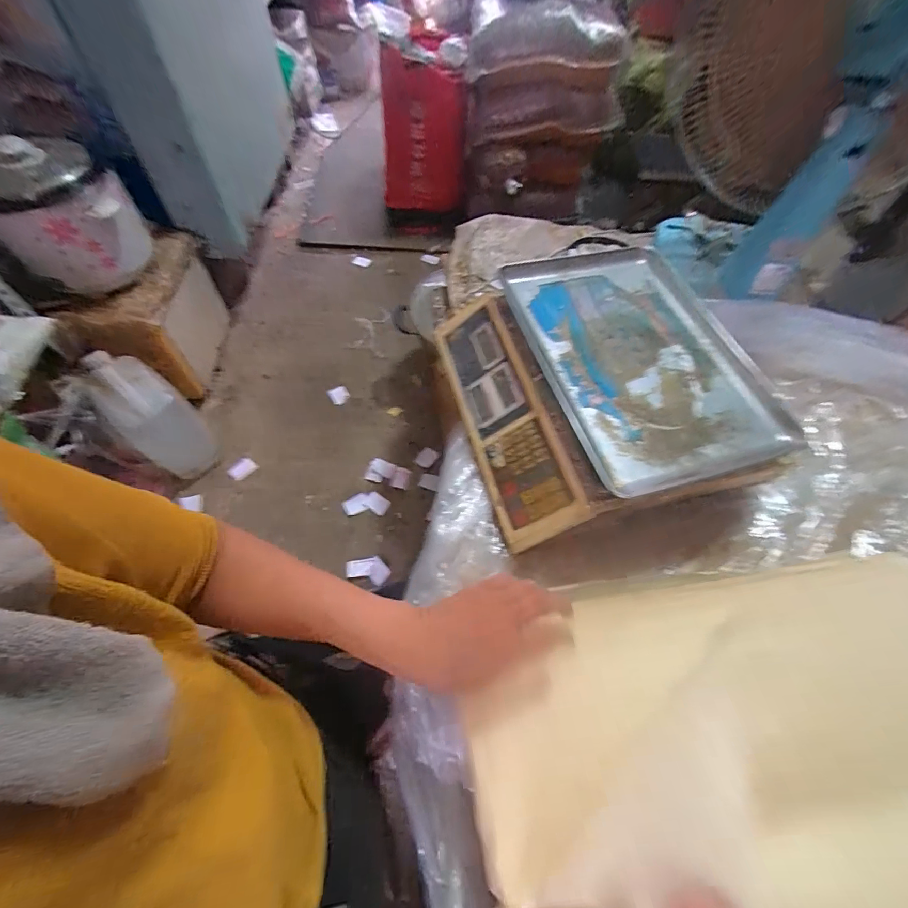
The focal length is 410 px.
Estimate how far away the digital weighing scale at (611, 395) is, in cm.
51.1
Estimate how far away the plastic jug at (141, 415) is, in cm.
84.9
